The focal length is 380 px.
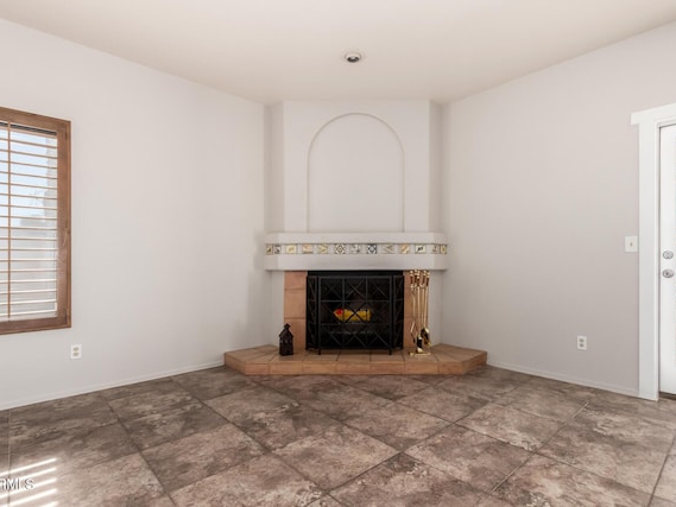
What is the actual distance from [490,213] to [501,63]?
4.22 feet

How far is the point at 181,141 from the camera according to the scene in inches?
134

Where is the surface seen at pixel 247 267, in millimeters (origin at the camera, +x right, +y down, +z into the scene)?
(-919, 144, 3882)

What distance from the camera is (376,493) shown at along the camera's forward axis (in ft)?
5.38

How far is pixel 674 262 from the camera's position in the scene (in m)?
2.74

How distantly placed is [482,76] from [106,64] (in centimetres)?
314

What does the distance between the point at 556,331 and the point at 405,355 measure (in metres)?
1.27

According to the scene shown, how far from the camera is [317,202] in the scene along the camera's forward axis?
154 inches

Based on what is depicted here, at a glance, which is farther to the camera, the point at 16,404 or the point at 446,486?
the point at 16,404

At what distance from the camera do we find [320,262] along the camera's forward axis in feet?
12.4

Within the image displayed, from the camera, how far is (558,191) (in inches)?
127

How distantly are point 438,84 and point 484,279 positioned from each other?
188 cm

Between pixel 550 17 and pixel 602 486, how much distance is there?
2.73 metres

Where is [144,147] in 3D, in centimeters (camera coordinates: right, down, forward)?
(-162, -89, 319)

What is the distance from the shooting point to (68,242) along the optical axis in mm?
2774

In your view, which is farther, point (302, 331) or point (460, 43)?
point (302, 331)

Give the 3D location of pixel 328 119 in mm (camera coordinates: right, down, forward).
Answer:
(-98, -1353, 3866)

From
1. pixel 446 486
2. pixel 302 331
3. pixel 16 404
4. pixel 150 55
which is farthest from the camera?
pixel 302 331

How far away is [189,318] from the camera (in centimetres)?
346

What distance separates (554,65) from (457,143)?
1.01 meters

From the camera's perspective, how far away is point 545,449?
6.66 ft

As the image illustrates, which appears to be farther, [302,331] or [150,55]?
[302,331]

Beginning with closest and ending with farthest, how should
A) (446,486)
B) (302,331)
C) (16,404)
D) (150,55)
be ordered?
(446,486), (16,404), (150,55), (302,331)
